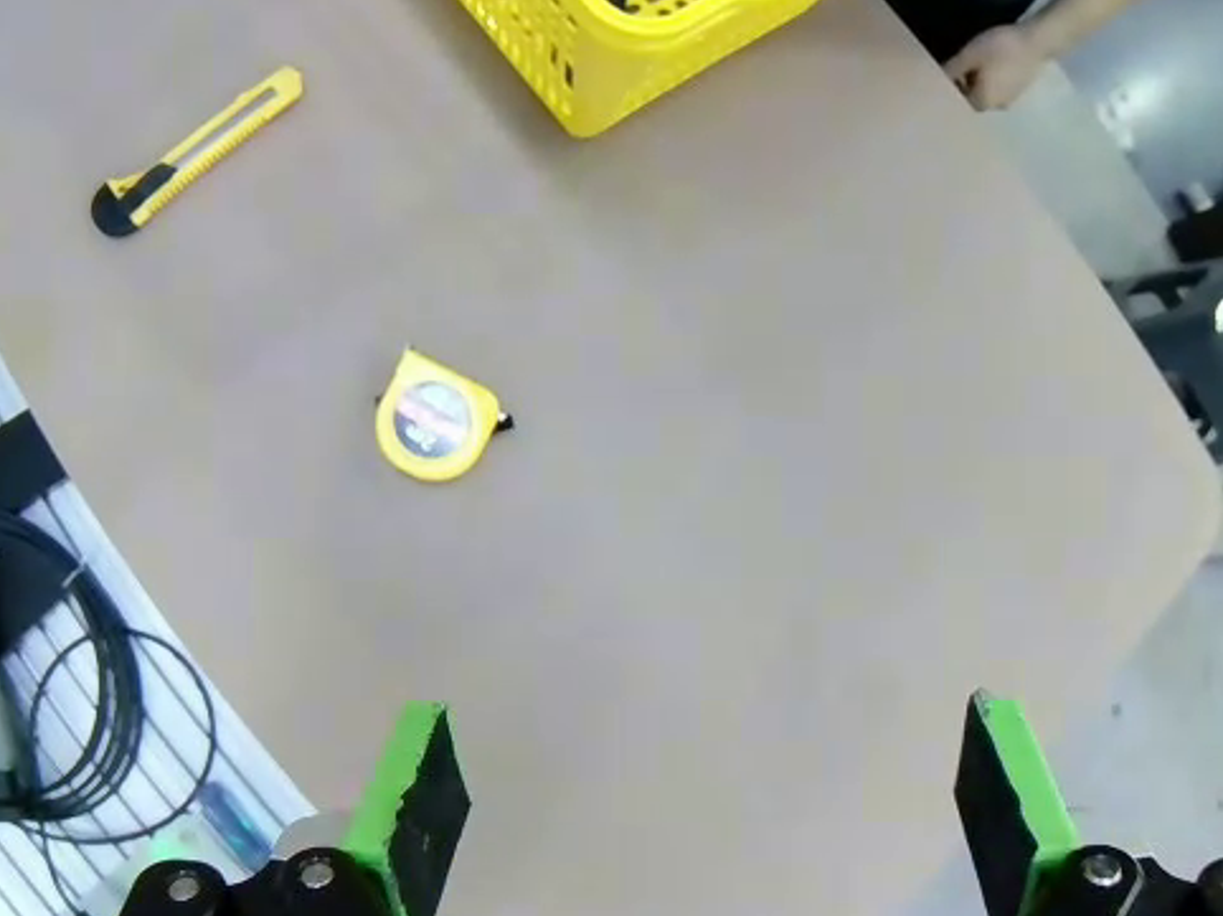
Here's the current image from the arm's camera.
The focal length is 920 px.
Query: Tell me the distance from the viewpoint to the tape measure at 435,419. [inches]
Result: Depth: 18.0 in.
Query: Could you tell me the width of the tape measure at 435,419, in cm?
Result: That'd be about 5.9 cm.
